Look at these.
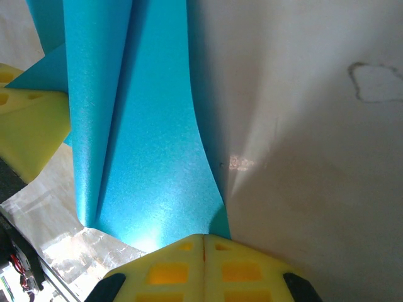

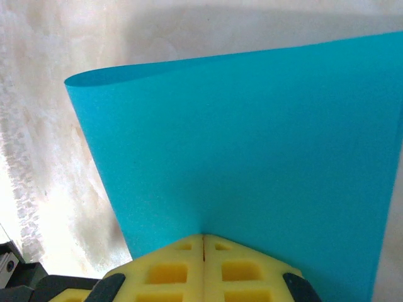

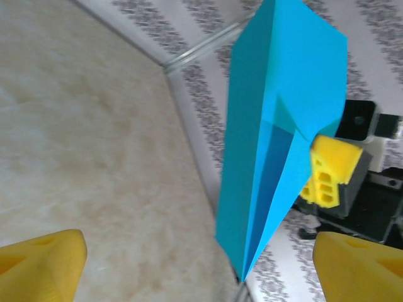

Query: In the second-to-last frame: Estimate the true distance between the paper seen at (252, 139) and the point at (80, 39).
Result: 0.102 m
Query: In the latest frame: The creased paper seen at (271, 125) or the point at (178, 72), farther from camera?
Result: the point at (178, 72)
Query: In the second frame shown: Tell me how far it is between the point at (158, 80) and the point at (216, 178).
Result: 0.036 m
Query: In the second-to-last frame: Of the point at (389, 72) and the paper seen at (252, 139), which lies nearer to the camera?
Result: the point at (389, 72)
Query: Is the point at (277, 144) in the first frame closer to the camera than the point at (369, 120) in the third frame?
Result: yes
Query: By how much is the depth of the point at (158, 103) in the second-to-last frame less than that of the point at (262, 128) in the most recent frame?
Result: 0.077 m
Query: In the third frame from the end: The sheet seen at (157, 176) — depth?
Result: 0.097 m
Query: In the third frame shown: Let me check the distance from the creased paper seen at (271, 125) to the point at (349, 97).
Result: 0.625 m
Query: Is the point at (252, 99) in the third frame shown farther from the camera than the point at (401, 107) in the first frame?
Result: yes
